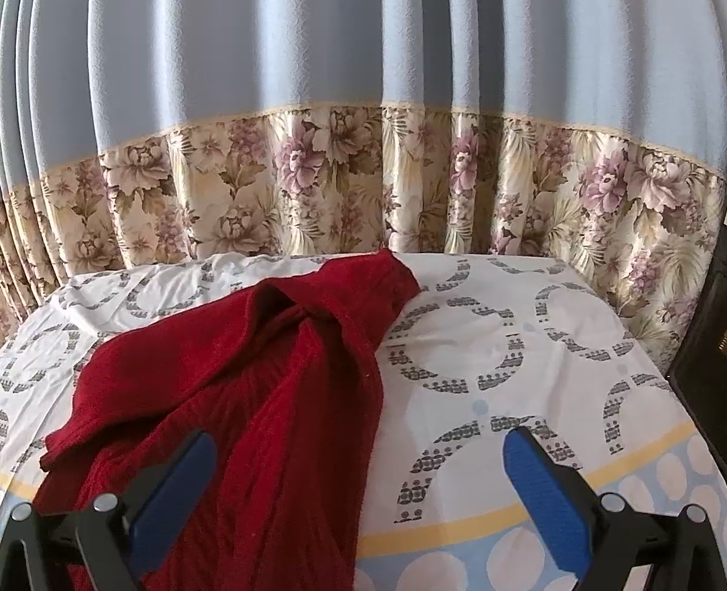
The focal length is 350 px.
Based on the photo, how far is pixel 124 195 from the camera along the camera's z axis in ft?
2.109

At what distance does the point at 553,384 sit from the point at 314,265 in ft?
1.263

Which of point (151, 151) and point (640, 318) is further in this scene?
point (151, 151)

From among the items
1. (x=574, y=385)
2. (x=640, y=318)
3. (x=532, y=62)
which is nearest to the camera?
(x=574, y=385)

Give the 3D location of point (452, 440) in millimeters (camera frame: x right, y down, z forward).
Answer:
(74, 118, 263)

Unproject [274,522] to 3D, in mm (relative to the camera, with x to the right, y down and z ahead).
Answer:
(-43, 110, 141)

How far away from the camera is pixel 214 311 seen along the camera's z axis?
360mm

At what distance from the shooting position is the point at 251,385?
0.286 m

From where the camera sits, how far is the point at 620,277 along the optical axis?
1.812 ft

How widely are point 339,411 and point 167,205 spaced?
724 millimetres

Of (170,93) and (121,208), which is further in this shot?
(121,208)

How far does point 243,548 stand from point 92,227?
3.024ft

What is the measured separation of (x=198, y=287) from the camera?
49.6cm

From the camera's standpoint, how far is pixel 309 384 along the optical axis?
0.248 m

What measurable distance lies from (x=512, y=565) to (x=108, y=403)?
34.4 centimetres

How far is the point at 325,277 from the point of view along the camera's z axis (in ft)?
1.180

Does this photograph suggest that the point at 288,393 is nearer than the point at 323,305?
Yes

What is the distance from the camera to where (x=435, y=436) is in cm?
26.8

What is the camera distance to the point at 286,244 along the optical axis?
69.8cm

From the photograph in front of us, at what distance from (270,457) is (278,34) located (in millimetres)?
629

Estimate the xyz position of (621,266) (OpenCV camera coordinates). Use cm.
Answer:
(50.4, -6.9, 54.6)

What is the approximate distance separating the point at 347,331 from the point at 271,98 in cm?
49.7

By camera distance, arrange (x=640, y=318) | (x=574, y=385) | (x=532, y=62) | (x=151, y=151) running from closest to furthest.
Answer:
(x=574, y=385)
(x=532, y=62)
(x=640, y=318)
(x=151, y=151)
